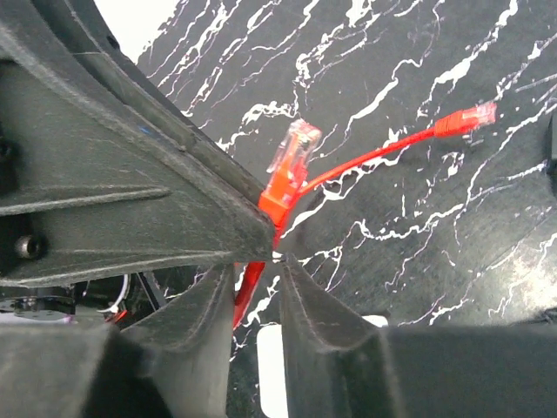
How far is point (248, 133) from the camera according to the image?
401mm

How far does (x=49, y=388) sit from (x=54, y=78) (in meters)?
0.08

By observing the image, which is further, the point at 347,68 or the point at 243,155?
the point at 243,155

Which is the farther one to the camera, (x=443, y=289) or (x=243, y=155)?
(x=243, y=155)

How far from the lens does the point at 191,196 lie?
0.11m

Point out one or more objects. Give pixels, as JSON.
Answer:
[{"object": "red cable", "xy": [246, 296]}]

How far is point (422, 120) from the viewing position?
316mm

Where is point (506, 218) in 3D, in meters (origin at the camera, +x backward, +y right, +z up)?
(-0.271, 0.160, -0.006)

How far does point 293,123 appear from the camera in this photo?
379 mm

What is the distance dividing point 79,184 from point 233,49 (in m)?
0.39

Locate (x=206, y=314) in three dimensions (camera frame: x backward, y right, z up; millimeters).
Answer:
(-84, -16, -24)

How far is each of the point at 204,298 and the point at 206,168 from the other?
1.52 inches

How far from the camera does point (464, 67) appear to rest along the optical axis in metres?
0.31

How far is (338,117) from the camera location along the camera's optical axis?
1.165 feet

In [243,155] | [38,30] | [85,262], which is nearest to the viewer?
[38,30]

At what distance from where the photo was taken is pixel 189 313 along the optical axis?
8.5 centimetres

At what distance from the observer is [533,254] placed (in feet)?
0.84

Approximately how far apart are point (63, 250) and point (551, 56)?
34.0 centimetres
